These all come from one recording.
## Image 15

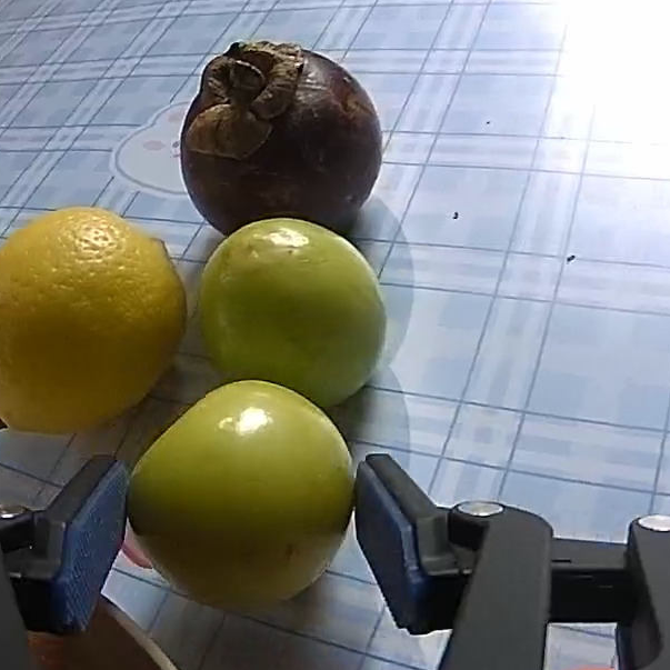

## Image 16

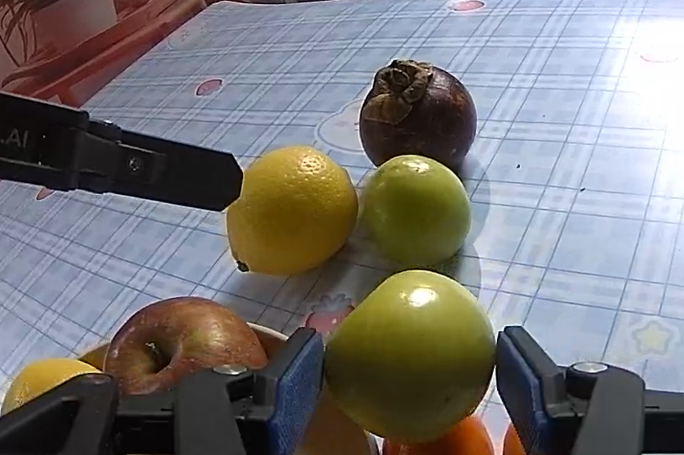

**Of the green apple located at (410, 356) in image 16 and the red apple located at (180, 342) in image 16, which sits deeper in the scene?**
The red apple sits farther back.

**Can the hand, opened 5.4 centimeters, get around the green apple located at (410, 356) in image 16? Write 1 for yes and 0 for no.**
1

